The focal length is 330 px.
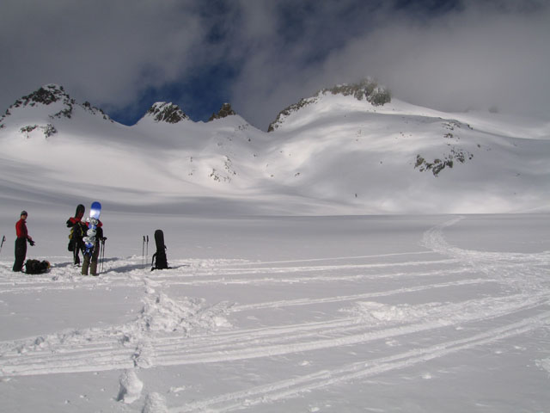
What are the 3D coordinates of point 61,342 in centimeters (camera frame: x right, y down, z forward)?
(-312, 199, 480)

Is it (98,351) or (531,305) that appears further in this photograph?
(531,305)

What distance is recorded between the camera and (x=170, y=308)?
651 cm

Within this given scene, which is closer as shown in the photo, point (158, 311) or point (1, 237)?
point (158, 311)

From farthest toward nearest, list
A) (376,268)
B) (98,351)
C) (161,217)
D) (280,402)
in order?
(161,217), (376,268), (98,351), (280,402)

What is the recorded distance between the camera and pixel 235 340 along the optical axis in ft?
16.6

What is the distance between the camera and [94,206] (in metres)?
9.70

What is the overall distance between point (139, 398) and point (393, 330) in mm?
4018

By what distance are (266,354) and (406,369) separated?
6.08 feet

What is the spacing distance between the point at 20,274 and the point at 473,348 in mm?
10933

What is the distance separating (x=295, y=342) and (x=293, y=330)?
1.54 feet

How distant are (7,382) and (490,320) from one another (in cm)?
740

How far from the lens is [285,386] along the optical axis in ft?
12.5

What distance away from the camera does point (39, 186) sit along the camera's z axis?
54.8 meters

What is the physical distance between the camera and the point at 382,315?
6348 millimetres

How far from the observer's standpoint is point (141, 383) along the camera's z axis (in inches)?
149

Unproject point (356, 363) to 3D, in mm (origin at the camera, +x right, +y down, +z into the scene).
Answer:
(1074, 2075, 4352)

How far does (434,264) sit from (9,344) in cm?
1196

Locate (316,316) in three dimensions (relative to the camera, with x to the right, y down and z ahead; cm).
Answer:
(79, 208, 624)

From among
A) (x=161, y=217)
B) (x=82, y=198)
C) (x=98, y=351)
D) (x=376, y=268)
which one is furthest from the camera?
(x=82, y=198)

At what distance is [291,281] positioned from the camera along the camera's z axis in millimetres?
9156

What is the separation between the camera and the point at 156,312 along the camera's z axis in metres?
6.22

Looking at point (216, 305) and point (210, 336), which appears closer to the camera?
point (210, 336)
